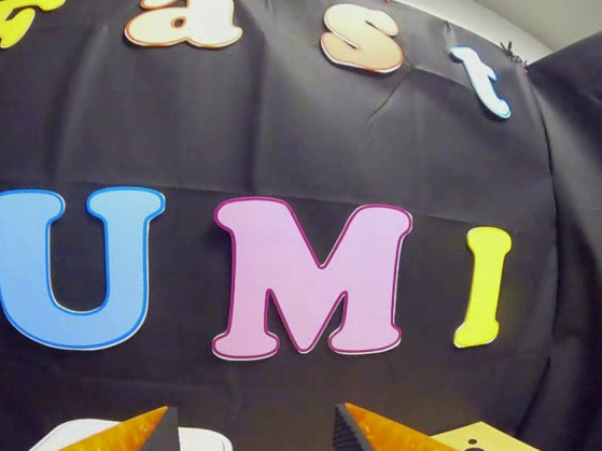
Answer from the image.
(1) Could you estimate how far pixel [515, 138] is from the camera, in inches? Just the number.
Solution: 30
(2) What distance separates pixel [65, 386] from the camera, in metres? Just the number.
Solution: 0.45
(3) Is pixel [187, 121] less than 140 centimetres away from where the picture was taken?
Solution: yes
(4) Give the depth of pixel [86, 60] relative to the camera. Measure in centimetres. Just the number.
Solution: 51
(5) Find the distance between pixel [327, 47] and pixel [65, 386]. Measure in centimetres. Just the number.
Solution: 94
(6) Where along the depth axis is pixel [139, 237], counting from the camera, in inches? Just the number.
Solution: 20
